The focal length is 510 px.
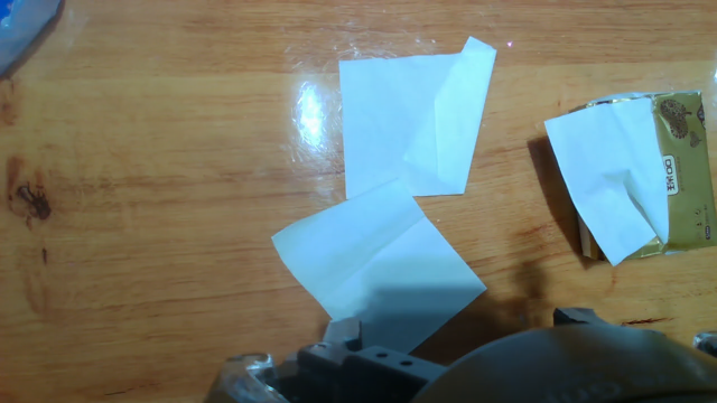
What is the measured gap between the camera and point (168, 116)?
16.76 inches

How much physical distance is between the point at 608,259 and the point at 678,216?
0.188 feet

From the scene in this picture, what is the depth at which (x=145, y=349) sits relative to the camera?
1.417 feet

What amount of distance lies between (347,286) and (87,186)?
234 mm

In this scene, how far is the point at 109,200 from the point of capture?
1.405ft

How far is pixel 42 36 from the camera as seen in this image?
0.425 metres

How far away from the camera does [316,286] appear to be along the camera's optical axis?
428 millimetres

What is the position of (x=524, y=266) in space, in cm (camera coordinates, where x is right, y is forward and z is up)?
(13.4, 42.8, -5.2)

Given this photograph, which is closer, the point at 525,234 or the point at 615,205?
the point at 615,205

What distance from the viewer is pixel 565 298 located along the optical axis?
42.8 centimetres

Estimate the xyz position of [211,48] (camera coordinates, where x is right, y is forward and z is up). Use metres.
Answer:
(-0.129, 0.424, 0.130)

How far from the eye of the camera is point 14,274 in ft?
1.413

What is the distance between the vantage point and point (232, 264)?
42.9cm

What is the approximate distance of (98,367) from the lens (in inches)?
17.03

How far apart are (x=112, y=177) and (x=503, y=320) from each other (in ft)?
1.149

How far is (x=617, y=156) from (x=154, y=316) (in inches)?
15.20

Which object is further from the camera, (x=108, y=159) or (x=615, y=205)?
(x=108, y=159)

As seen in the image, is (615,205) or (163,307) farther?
(163,307)

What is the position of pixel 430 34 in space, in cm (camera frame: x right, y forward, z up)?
(5.4, 42.2, 14.2)

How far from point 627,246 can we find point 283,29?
12.45 inches

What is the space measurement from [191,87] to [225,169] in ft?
0.242
